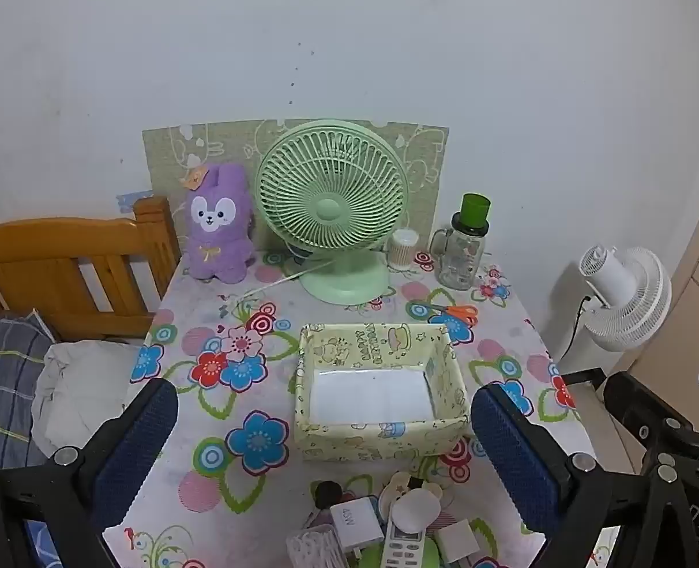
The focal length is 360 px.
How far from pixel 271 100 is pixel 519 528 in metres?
0.765

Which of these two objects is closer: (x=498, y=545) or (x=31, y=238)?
(x=498, y=545)

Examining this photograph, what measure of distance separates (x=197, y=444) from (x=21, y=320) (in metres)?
0.799

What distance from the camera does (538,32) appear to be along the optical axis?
0.492 meters

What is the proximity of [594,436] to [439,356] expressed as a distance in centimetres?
129.5

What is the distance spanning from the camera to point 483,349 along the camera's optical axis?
0.572 m

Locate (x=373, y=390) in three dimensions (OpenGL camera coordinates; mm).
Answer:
(35, -152, -489)

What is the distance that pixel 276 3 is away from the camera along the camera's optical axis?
44.6 centimetres

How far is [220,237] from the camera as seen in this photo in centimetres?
61.2

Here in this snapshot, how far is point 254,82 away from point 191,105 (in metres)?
0.125

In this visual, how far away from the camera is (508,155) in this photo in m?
0.671

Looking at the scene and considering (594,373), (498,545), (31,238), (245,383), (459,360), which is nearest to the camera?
(498,545)

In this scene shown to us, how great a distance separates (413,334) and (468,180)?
1.323 feet

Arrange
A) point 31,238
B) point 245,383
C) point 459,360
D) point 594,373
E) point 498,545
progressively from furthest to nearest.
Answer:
point 594,373 > point 31,238 > point 459,360 > point 245,383 > point 498,545

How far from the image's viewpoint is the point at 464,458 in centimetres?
41.7

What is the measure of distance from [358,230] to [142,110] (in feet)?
1.551

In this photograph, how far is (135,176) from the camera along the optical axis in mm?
610

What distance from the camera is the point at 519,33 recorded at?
1.632 ft

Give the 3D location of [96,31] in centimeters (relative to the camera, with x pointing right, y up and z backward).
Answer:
(-45.3, 46.9, -39.8)

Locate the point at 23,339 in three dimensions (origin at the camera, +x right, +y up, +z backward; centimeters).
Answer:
(-87.4, -15.7, -64.5)

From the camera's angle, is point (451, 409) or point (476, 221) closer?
point (451, 409)

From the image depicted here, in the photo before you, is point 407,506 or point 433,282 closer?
point 407,506

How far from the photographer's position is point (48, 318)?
0.759m
